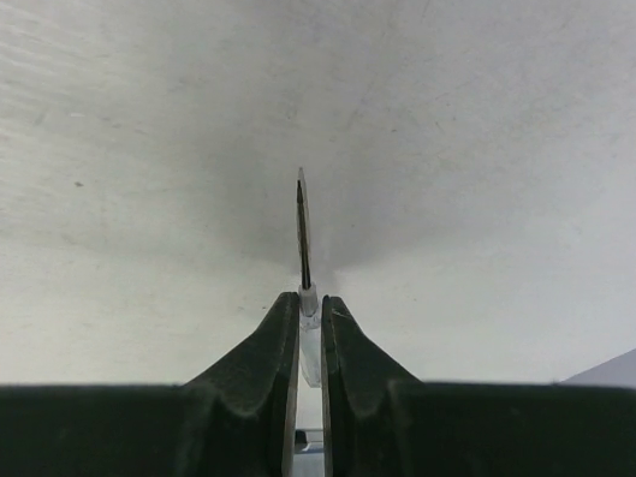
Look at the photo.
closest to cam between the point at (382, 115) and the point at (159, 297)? It looks like the point at (382, 115) is nearer.
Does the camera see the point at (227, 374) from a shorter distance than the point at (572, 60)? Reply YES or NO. YES.
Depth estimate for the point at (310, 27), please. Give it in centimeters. Roughly 8.8 centimetres.
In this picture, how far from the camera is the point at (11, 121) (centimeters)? I'd estimate 9.2 centimetres.
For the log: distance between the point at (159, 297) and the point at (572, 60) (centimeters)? About 13.3 centimetres.
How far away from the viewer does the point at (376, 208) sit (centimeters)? That's 13.8 centimetres.
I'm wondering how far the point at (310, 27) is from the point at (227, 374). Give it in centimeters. Around 6.5 centimetres.
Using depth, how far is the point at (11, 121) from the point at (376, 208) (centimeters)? ~9.1 centimetres
